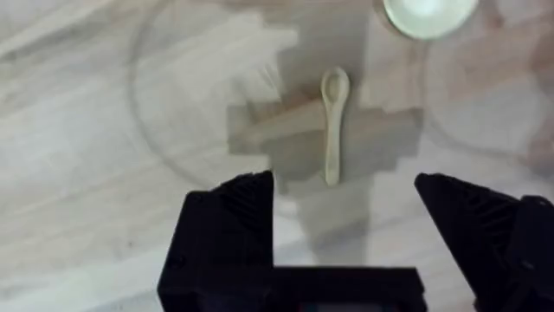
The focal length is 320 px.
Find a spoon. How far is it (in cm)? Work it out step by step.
Location: (335, 82)
Endpoints: (335, 68), (335, 184)
Span in the image = 184 - 68 = 116 px
True span ≈ 11.4 cm
Distance from the camera = focal length · true span / span in the image = 320 · 11.4 / 116 = 31.4 cm
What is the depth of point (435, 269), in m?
0.361
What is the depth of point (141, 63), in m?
0.281
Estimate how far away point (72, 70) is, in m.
0.283
